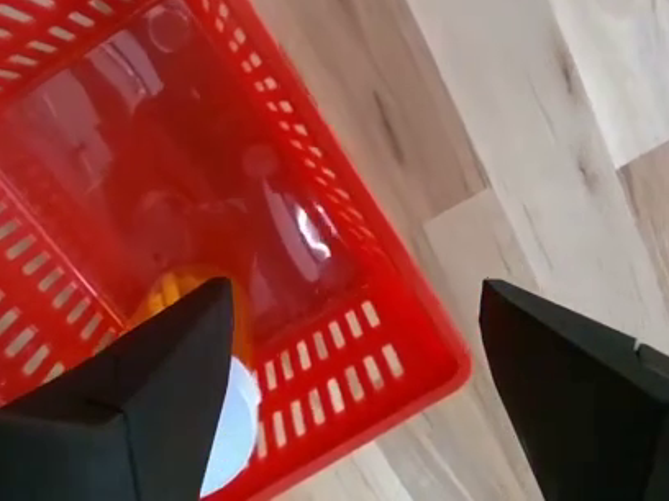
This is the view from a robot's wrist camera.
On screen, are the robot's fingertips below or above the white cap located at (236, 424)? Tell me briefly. The robot's fingertips appear above the white cap located at (236, 424) in the frame.
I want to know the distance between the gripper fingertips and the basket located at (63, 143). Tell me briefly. About 119 mm from the basket located at (63, 143).
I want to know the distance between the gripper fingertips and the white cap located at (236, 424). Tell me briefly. About 53 mm from the white cap located at (236, 424).
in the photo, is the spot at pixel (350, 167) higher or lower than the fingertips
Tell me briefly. In the photo, the spot at pixel (350, 167) appears higher than the fingertips.
